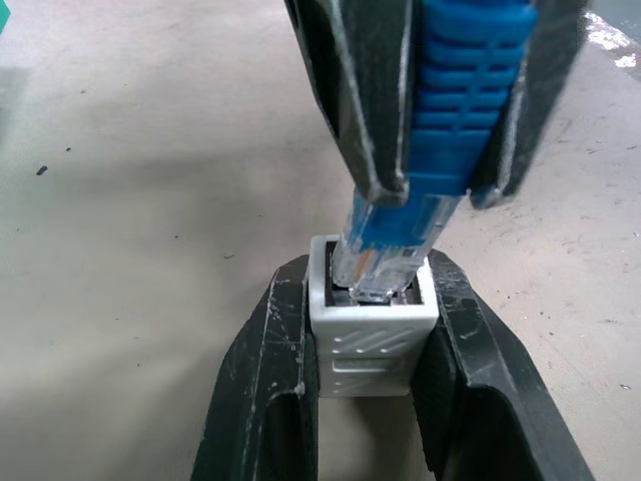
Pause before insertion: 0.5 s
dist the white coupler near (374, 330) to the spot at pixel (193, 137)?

4.2 in

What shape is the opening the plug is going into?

The opening is roughly square.

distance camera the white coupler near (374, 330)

2.7 in

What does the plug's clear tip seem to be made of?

It seems to be made of transparent plastic.

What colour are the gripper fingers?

Black

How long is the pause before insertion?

0.5 s

